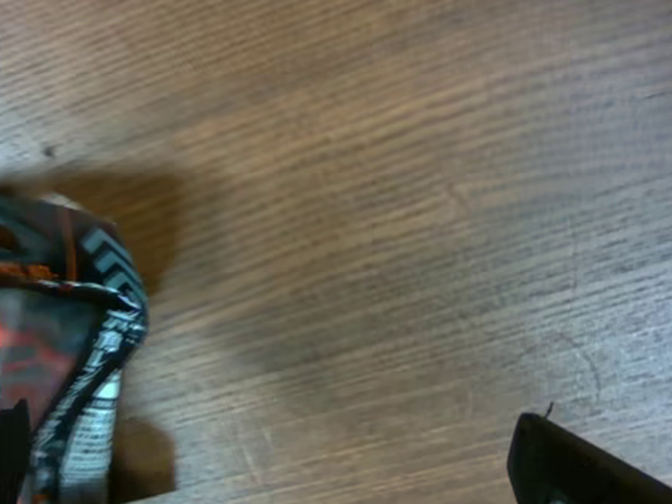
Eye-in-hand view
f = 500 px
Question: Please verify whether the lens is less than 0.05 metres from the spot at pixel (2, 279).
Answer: no

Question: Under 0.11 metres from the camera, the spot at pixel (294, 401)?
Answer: no

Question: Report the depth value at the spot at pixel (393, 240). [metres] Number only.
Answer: 0.137

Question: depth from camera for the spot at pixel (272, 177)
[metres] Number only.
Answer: 0.129

